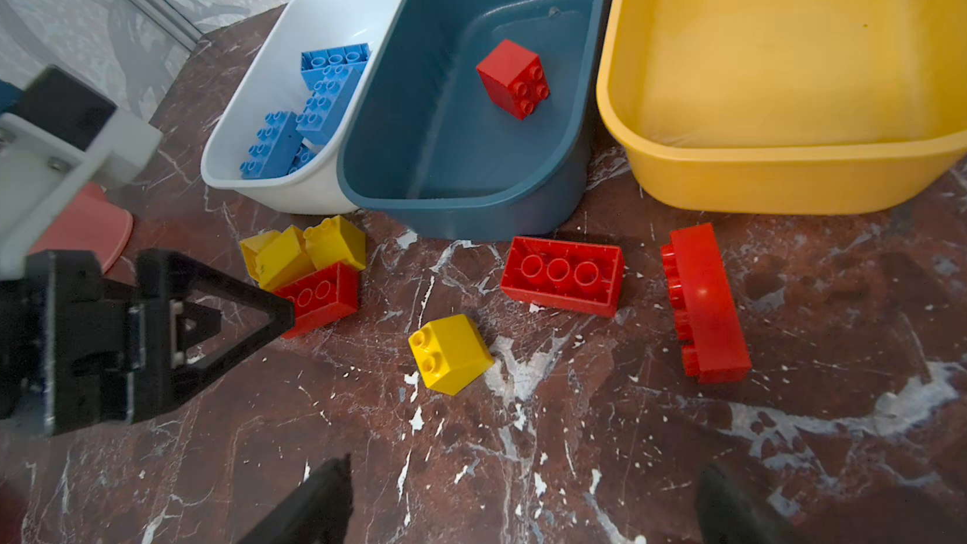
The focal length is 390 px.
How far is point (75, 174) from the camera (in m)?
0.177
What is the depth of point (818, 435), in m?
0.167
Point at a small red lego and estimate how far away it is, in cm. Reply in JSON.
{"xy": [511, 72], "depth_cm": 27.7}
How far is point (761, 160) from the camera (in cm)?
15.4
